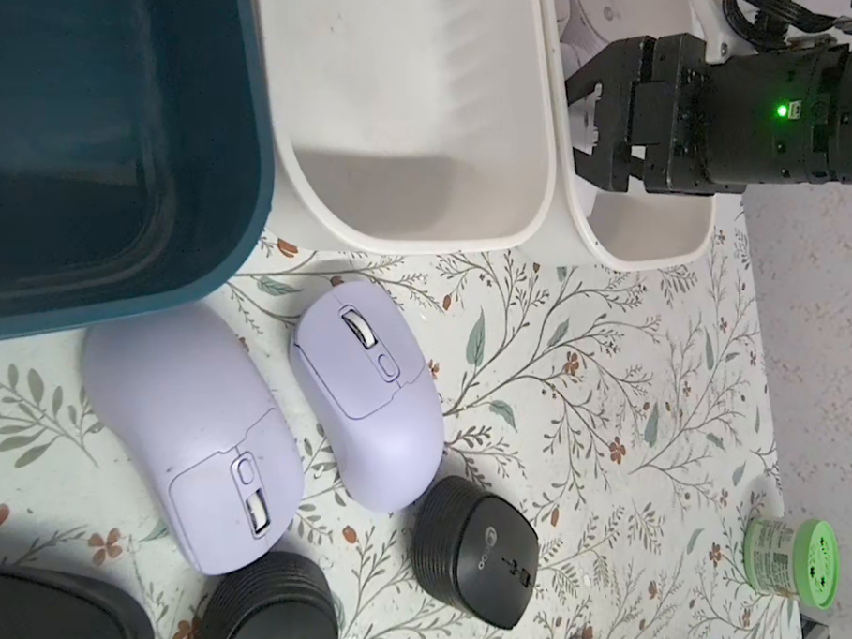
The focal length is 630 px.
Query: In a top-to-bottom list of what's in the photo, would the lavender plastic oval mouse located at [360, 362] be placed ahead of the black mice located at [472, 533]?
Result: yes
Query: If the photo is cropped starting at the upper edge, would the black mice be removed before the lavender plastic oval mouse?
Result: no
